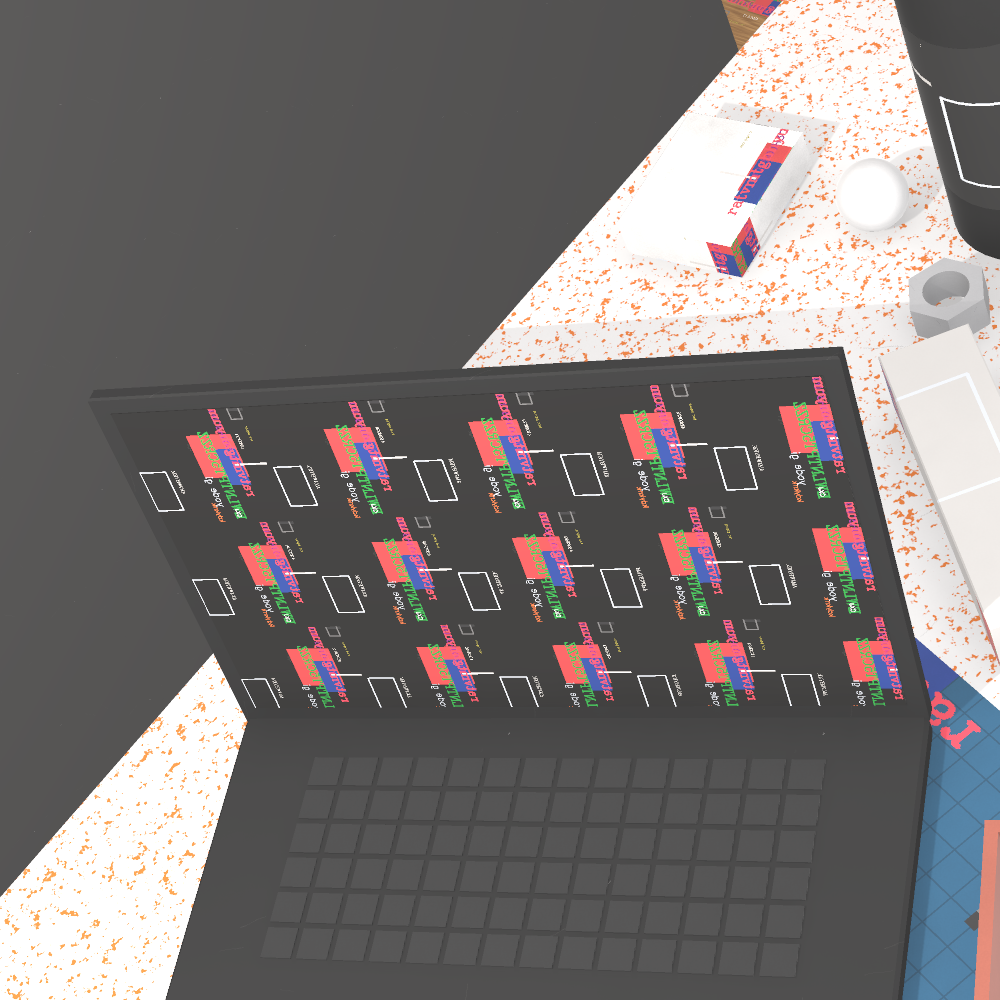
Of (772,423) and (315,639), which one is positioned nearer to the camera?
(772,423)

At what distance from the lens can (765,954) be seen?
43.86 inches

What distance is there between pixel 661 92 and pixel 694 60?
0.037 m

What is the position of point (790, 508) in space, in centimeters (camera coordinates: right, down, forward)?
(12.6, 0.4, 109.2)

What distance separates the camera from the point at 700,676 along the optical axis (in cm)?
118.2

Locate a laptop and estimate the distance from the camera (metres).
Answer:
(545, 680), 1.212 metres

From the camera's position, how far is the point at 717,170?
1404 mm

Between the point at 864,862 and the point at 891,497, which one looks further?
the point at 891,497

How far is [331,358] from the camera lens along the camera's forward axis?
157.6cm

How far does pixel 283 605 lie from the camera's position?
1223mm

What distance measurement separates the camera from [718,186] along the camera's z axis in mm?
1397

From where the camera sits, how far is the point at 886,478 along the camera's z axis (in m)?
1.270

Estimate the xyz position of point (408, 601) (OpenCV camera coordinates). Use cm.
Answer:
(-4.4, 4.8, 119.8)

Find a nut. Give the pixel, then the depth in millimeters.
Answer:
(945,286), 1323 millimeters

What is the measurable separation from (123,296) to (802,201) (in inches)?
15.26

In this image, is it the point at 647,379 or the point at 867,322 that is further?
the point at 867,322

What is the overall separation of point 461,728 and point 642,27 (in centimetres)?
62.7

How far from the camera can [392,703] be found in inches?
49.37

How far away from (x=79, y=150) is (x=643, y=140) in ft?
1.624
